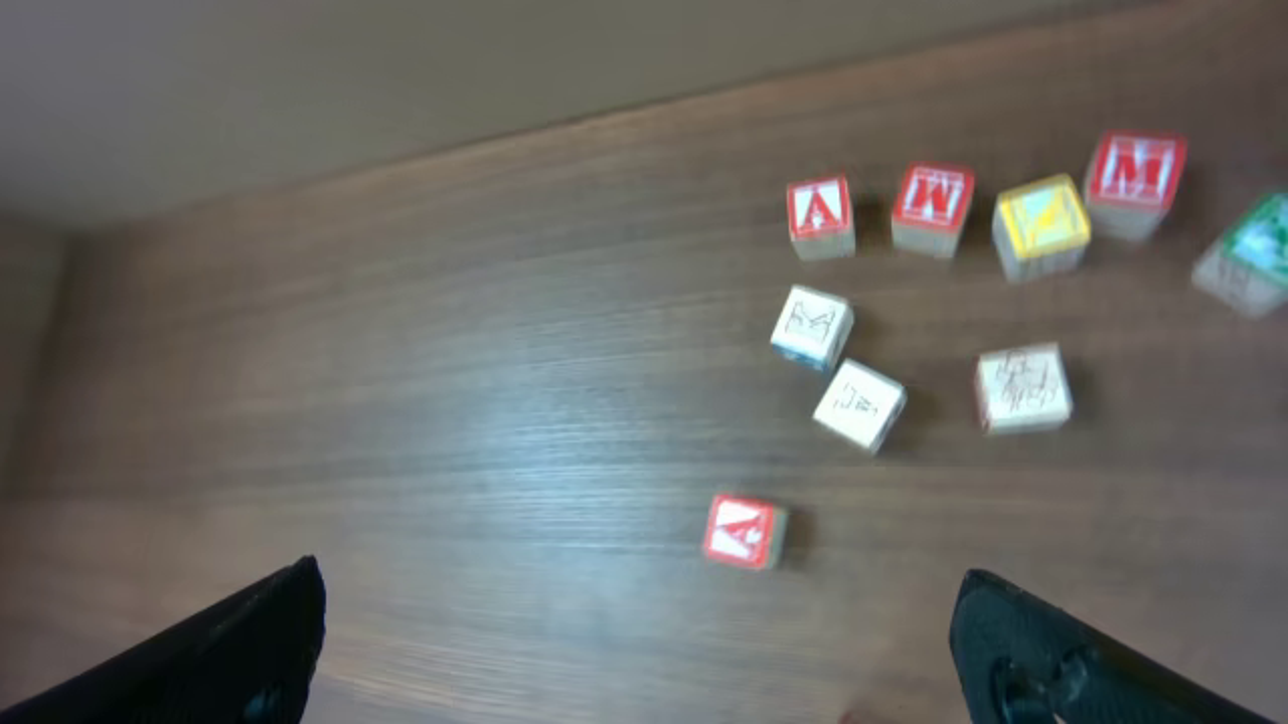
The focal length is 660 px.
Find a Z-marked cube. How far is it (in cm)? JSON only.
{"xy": [1039, 218], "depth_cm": 29.2}
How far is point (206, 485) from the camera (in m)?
0.506
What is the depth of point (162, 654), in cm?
6.6
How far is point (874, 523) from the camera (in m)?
0.315
